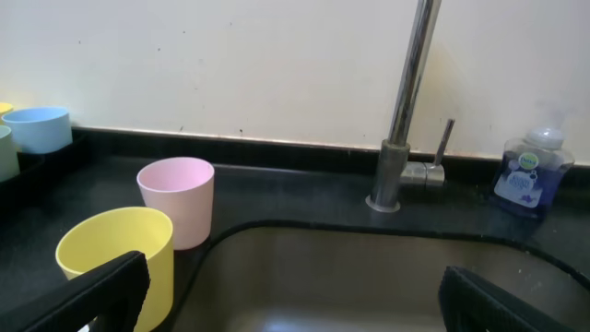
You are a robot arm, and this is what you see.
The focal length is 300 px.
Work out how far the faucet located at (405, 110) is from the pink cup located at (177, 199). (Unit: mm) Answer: 290
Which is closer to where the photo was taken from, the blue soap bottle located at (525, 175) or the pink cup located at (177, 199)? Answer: pink cup
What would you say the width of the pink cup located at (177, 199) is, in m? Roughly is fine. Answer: 0.07
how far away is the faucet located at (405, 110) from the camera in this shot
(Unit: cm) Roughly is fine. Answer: 38
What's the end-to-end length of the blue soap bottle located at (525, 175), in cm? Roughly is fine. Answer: 13
